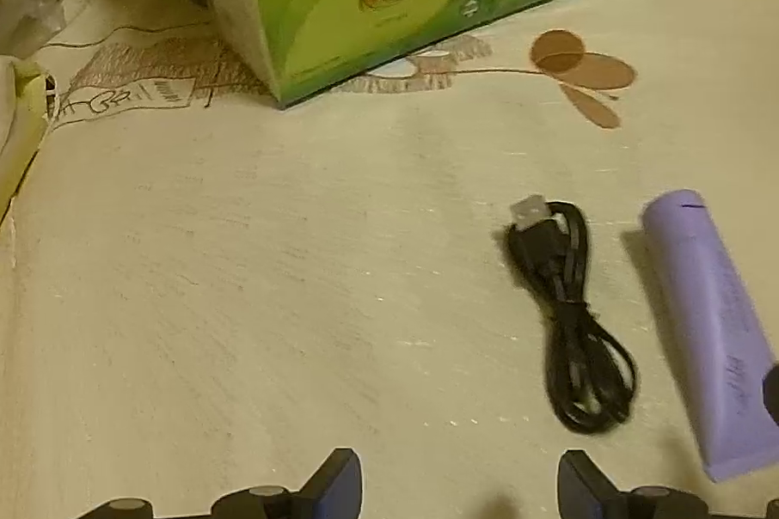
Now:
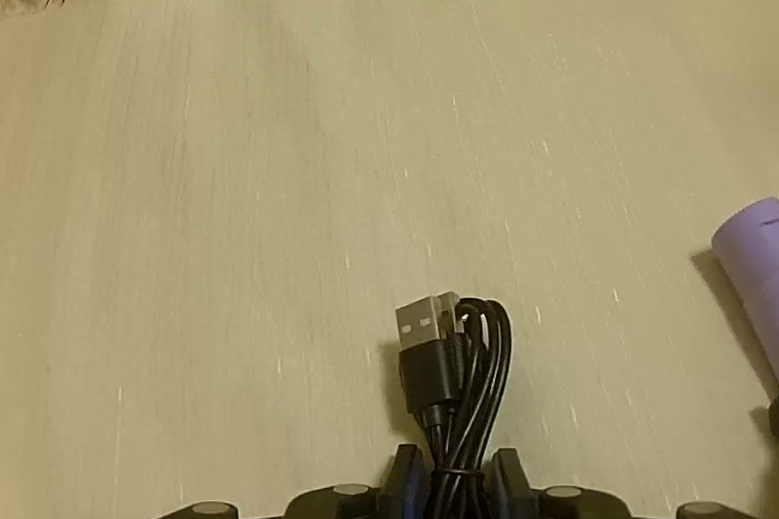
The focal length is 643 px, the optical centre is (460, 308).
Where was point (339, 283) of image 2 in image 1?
out of view
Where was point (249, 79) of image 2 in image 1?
[435, 268]
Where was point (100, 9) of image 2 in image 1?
[252, 123]
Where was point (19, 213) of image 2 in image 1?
[177, 380]
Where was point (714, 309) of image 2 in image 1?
out of view
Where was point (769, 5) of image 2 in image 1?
out of view
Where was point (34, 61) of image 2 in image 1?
[180, 179]
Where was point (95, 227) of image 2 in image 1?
[271, 422]
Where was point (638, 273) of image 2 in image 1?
out of view
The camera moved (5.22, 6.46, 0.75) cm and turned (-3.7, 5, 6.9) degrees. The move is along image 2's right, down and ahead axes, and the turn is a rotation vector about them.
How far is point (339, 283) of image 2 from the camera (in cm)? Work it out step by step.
Match in image 1: out of view, so can't triangulate
Depth ≈ 19.6 cm
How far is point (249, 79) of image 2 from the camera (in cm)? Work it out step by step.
Match in image 1: (435, 268)
Lens distortion: too large to triangulate
Depth ≈ 24.3 cm
